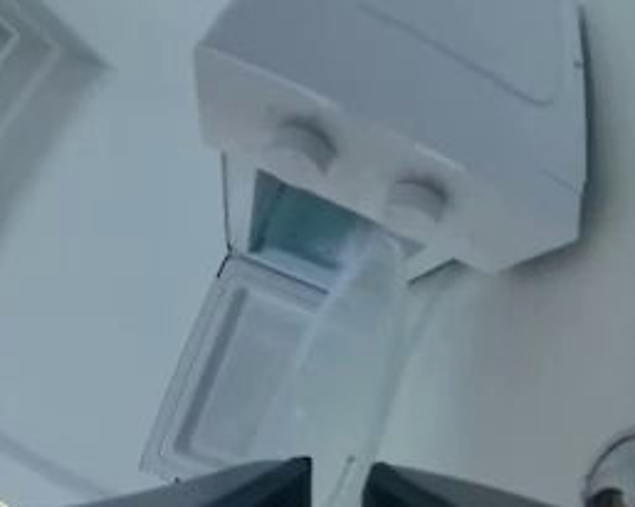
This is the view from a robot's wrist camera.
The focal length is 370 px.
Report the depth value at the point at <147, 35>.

From where the picture was taken, the point at <147, 35> is about 72.1 centimetres away.

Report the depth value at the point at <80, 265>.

From where the picture was taken, the point at <80, 265> is about 76.1 centimetres away.

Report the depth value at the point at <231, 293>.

From where the picture was taken, the point at <231, 293> is about 54.8 centimetres away.

